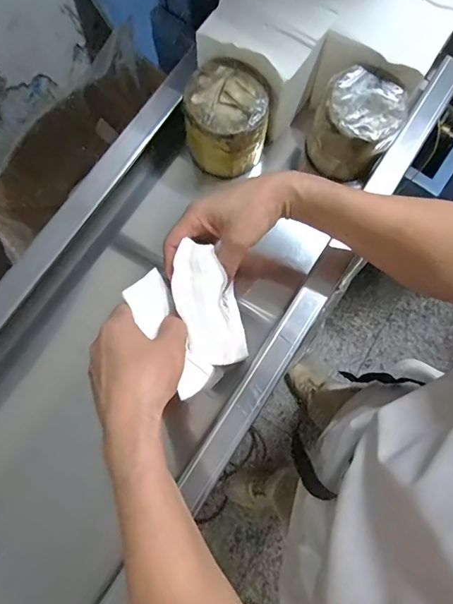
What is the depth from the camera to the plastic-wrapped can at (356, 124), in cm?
49.5
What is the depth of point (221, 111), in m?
0.451
